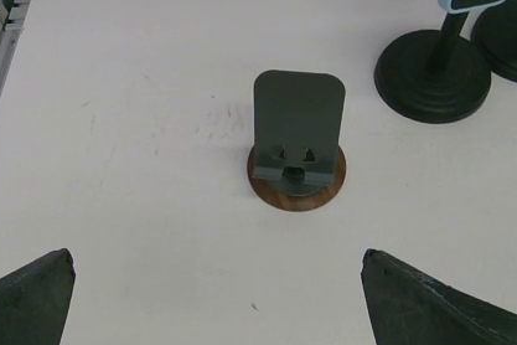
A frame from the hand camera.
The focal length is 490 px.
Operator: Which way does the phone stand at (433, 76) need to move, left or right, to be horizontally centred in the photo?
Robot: left
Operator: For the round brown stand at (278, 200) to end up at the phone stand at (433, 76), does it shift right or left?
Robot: right
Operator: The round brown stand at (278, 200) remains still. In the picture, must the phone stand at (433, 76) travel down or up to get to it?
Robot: down
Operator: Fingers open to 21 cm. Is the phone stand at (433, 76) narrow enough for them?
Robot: Yep
